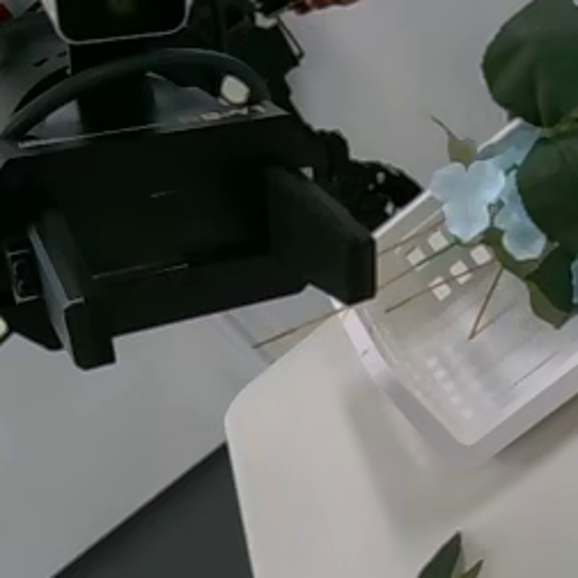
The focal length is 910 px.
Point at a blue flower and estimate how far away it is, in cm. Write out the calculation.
Position in the image: (466, 200)
Endpoints: (461, 165), (486, 229)
Apparent size = √((486 − 461)² + (229 − 165)²) = 69 px
Actual size ≈ 5.6 cm
Distance = focal length × actual size ÷ apparent size = 910 × 5.6 ÷ 69 = 73.9 cm
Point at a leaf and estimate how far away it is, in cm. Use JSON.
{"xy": [542, 63], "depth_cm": 67.7}
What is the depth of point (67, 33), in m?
0.276
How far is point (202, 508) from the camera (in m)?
2.598
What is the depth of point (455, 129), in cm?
247.1
